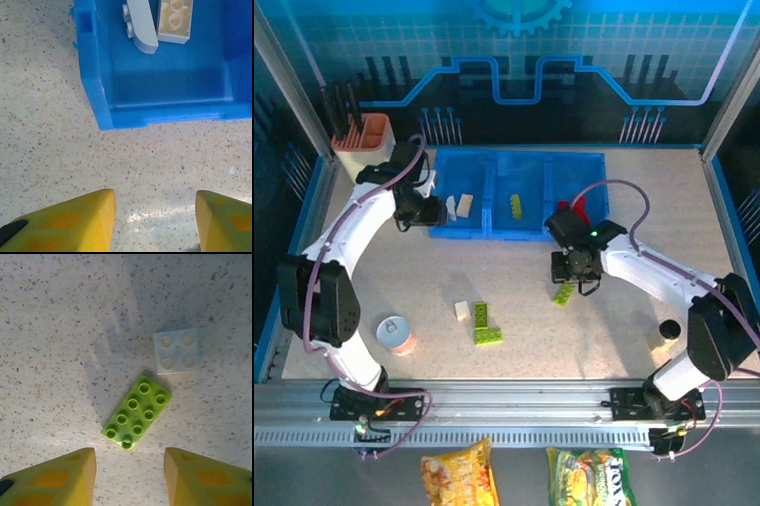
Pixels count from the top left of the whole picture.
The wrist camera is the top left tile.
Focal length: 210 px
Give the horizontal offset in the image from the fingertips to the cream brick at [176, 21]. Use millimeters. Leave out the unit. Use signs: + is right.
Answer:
+19
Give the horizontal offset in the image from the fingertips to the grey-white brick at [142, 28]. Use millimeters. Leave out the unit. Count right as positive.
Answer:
-13
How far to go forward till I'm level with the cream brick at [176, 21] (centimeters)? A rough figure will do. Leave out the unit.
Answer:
16
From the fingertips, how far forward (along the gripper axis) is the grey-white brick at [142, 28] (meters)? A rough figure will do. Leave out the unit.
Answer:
0.14
